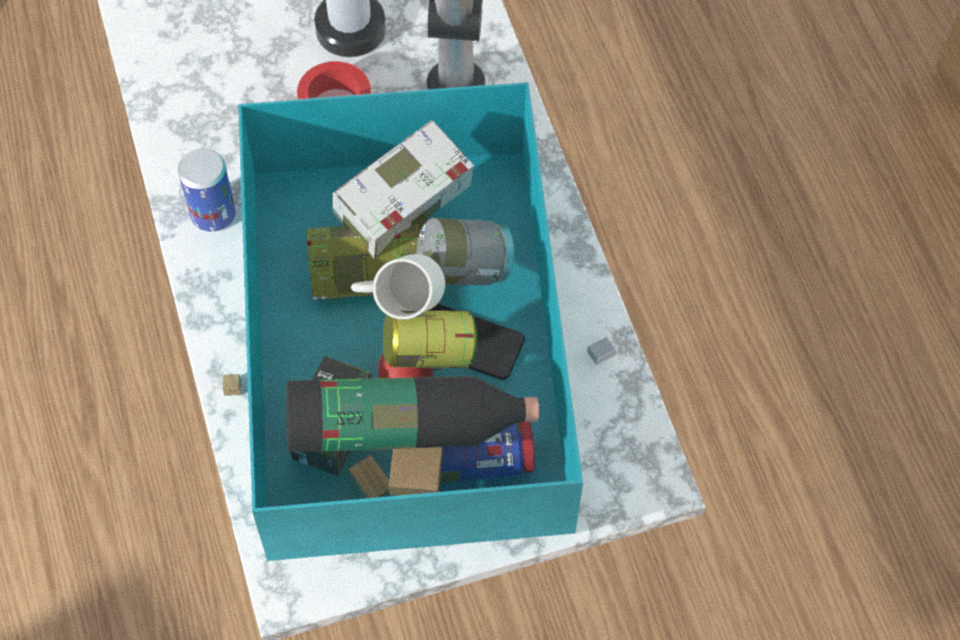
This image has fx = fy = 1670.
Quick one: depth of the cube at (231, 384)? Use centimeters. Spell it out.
two hundred twenty-four centimetres
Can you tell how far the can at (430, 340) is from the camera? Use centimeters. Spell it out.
two hundred fourteen centimetres
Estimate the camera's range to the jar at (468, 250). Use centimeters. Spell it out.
two hundred twenty-one centimetres
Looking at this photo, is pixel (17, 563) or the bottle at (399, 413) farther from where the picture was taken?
pixel (17, 563)
